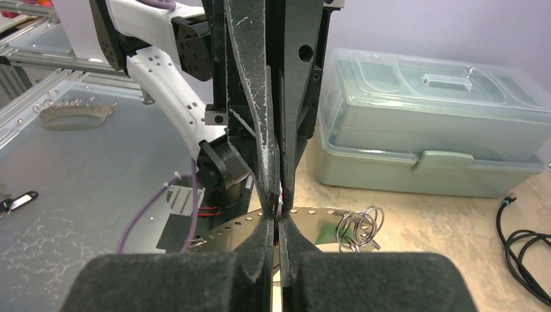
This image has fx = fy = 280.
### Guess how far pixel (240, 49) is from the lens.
0.139 m.

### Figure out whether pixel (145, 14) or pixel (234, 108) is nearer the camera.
Pixel (234, 108).

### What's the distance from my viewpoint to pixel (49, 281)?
0.395 m.

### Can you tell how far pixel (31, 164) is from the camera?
0.532 m.

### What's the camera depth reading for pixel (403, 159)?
0.493 m.

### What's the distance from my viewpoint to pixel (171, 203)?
0.505 m.

